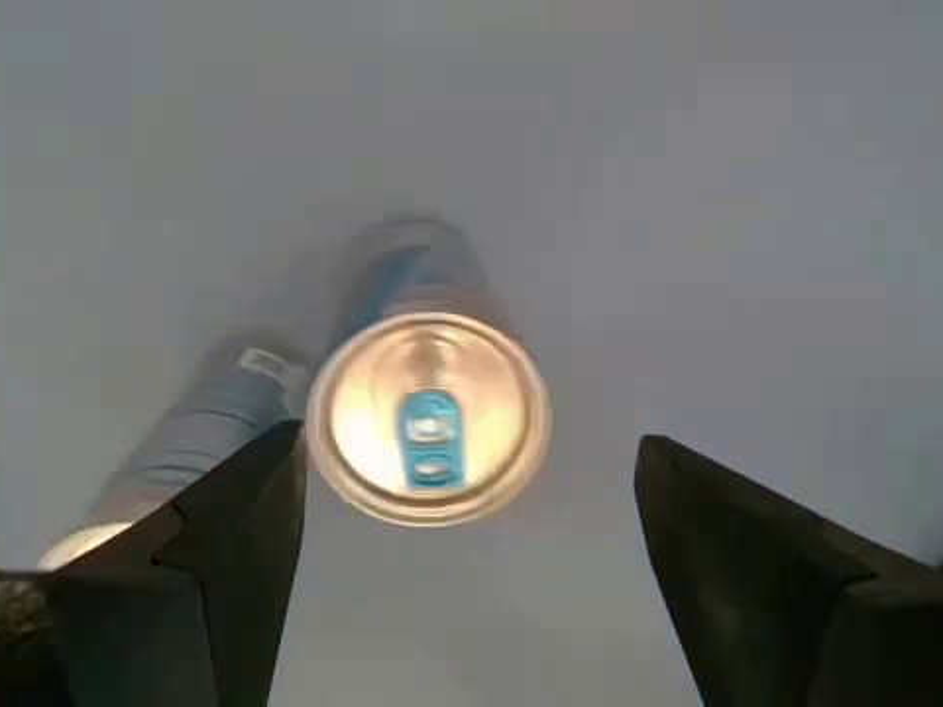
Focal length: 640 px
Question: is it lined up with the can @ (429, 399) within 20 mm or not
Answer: Yes

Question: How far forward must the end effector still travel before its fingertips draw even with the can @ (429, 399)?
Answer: Around 4.0 cm

